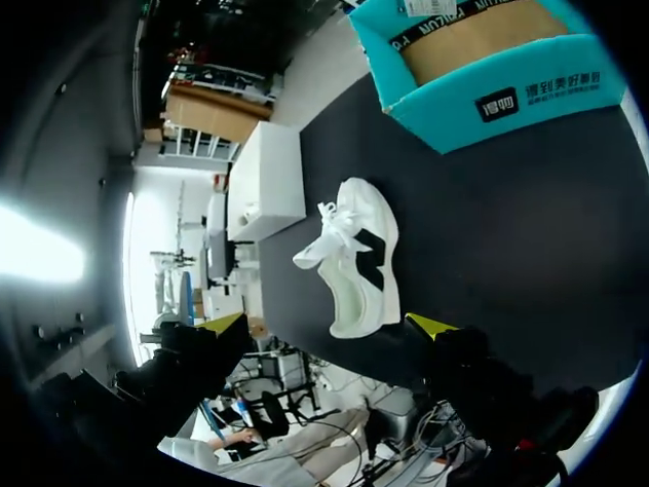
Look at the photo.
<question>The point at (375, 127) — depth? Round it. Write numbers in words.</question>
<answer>Forty-one centimetres.</answer>
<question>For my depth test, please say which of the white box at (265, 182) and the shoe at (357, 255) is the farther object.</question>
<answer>The white box.</answer>
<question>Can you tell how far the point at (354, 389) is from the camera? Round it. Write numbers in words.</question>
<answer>One hundred forty-six centimetres.</answer>
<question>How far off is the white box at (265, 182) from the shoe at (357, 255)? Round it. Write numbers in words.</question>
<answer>Thirty-four centimetres.</answer>
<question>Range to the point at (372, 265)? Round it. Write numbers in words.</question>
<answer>Thirty-five centimetres.</answer>
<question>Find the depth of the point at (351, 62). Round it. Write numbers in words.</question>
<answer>One hundred fifty-two centimetres.</answer>
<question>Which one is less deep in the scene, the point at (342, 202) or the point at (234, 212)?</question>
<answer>The point at (342, 202).</answer>
